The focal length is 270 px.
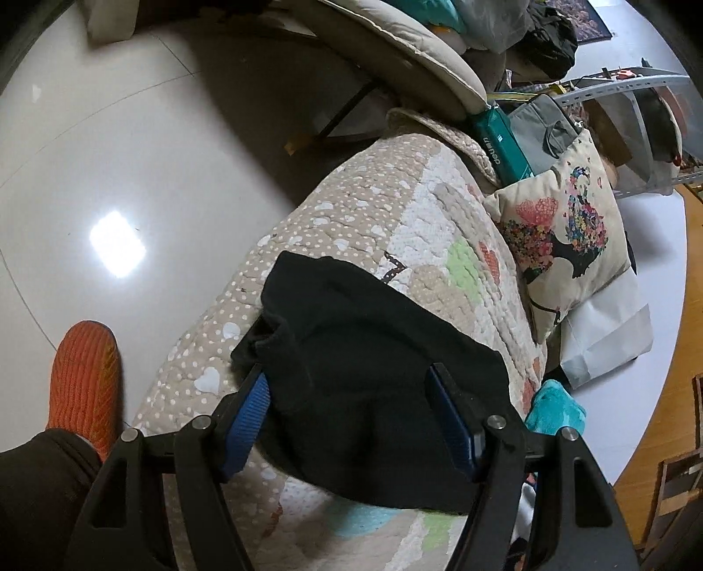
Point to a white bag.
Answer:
[606, 333]

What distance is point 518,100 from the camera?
51.8 cm

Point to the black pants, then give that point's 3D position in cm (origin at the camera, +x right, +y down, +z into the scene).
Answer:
(374, 351), at (1.5, 3.6, 17.2)

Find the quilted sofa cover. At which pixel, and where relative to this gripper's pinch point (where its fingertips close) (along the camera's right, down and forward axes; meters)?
[360, 206], offset (0.011, -0.121, 0.121)

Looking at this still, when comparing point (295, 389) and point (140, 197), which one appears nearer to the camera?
point (295, 389)

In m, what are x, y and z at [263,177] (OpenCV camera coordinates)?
(-0.197, -0.269, 0.553)

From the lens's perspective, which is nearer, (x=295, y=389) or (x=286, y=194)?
(x=295, y=389)

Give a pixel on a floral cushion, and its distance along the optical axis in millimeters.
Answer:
(567, 237), 394 millimeters

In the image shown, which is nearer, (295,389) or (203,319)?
(295,389)

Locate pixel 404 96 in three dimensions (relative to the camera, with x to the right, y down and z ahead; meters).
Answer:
(0.094, -0.346, 0.370)

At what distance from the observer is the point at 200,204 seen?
1.475ft

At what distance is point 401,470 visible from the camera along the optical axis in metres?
0.151

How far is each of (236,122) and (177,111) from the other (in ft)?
0.506

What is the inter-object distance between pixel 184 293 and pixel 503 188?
2.144 ft

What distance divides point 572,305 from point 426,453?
569 mm

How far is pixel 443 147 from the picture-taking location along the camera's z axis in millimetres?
381

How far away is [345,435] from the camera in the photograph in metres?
0.148

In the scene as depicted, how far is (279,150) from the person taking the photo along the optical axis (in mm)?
586

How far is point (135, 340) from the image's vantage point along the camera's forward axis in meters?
0.344

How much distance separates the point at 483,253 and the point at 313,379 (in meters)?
0.339

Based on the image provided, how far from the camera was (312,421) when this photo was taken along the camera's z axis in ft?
0.463
